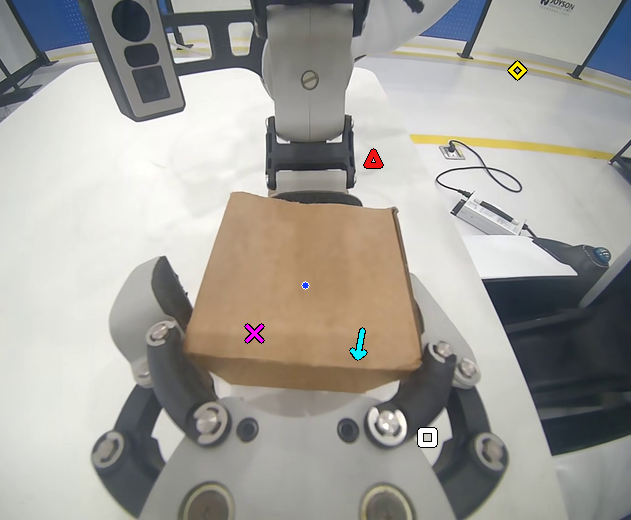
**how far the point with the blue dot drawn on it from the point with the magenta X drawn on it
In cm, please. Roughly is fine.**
approx. 3 centimetres

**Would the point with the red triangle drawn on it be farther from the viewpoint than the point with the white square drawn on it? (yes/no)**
yes

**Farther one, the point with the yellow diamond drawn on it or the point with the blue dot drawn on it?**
the point with the yellow diamond drawn on it

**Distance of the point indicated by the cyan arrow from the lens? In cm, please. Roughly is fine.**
approx. 8 centimetres

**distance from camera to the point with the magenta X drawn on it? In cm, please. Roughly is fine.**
approx. 8 centimetres

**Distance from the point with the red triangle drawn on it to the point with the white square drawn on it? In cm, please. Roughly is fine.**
approx. 27 centimetres

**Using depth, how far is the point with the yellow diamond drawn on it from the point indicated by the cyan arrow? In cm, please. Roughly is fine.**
approx. 369 centimetres

